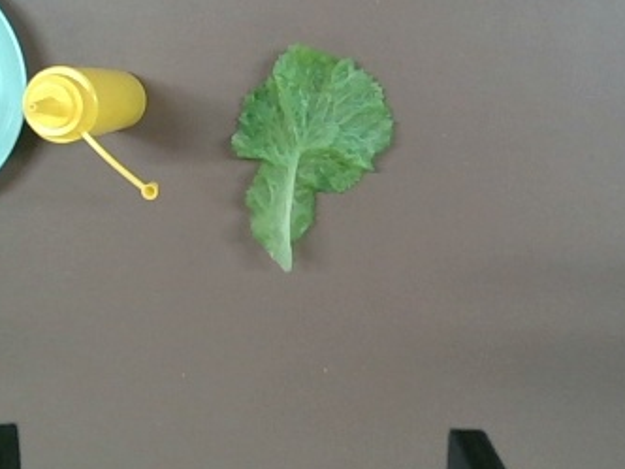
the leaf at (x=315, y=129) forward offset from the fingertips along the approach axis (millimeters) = 418
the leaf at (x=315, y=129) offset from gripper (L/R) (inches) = right 1.4
